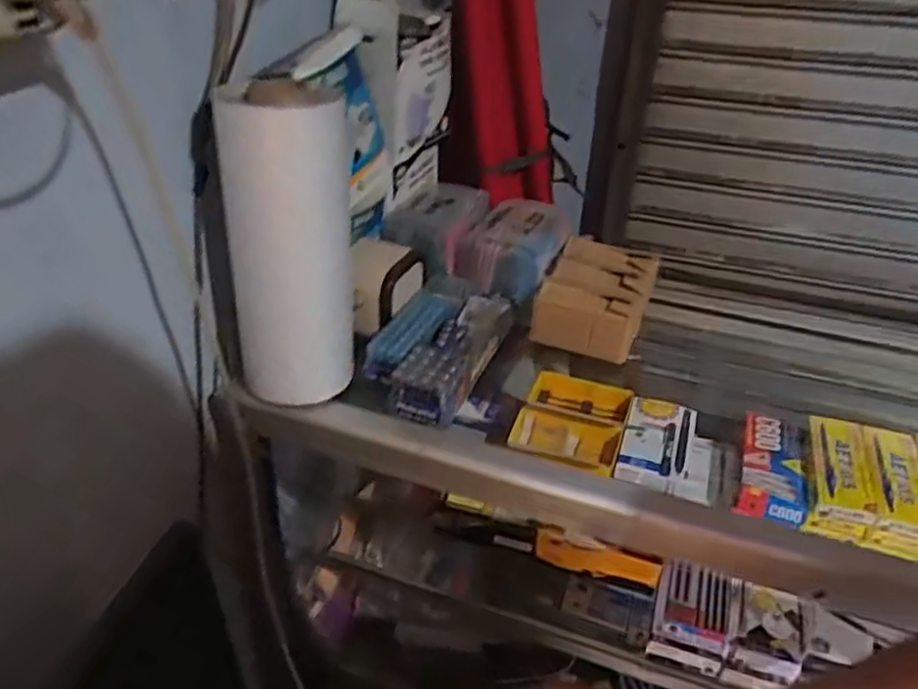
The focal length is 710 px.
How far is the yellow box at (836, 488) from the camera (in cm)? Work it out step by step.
Endpoints: (845, 421), (839, 540)
Real span ≈ 13.5 cm
Span in the image = √((845 − 839)² + (540 − 421)²) = 119 px
Depth = focal length × real span / span in the image = 710 × 13.5 / 119 = 80.5 cm
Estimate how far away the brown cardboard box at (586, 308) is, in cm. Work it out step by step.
Endpoints: (607, 244), (577, 354)
Real span ≈ 12.2 cm
Span in the image = √((607 − 577)² + (354 − 244)²) = 114 px
Depth = focal length × real span / span in the image = 710 × 12.2 / 114 = 76.0 cm
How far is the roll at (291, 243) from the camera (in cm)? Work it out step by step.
Endpoints: (275, 79), (314, 404)
Real span ≈ 28.1 cm
Span in the image = √((314 − 275)² + (404 − 79)²) = 327 px
Depth = focal length × real span / span in the image = 710 × 28.1 / 327 = 61.0 cm
